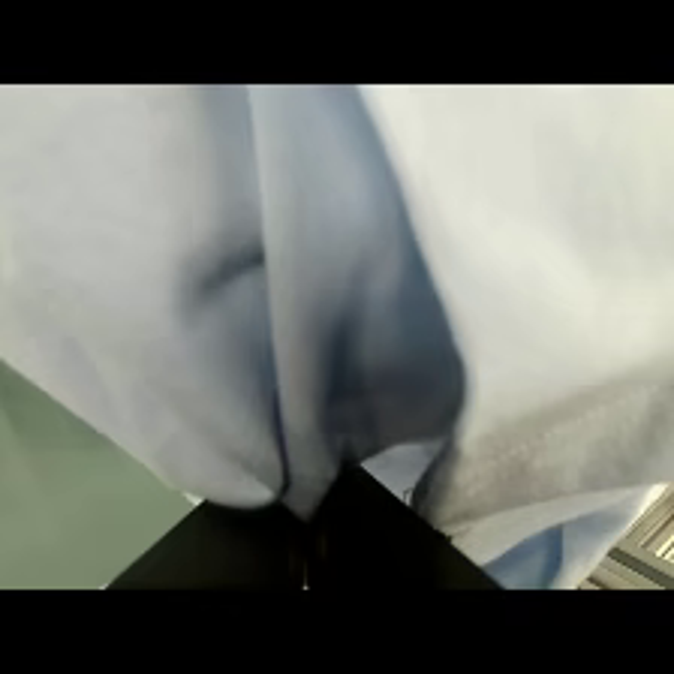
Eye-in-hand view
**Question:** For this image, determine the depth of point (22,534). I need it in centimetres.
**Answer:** About 18.5 cm

